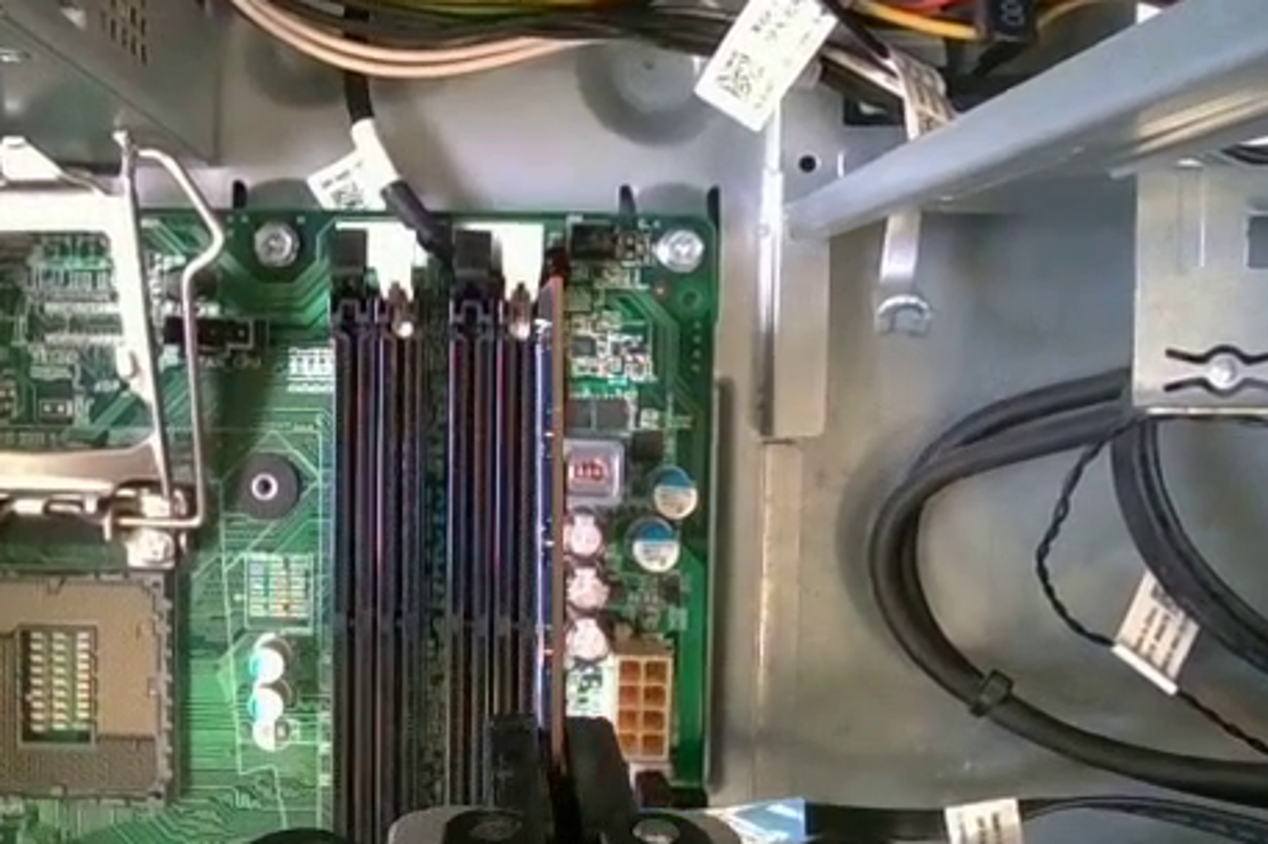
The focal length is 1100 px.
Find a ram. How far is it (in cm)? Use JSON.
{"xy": [553, 542], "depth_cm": 18.9}
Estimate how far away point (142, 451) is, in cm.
19.2
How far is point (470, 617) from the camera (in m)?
0.19
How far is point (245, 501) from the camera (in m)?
0.20
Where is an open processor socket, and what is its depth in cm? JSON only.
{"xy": [43, 676], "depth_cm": 20.0}
